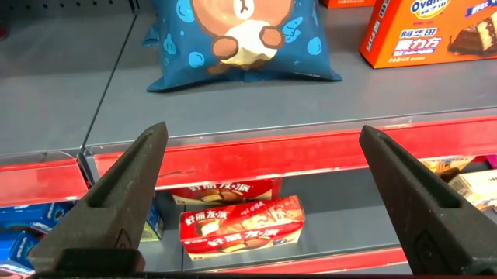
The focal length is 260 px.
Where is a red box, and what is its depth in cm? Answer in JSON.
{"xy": [241, 225], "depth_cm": 47.2}
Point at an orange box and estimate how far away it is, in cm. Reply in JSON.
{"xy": [435, 31], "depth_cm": 26.0}
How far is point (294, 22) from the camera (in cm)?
22.1
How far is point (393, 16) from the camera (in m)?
0.25
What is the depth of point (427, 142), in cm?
24.0
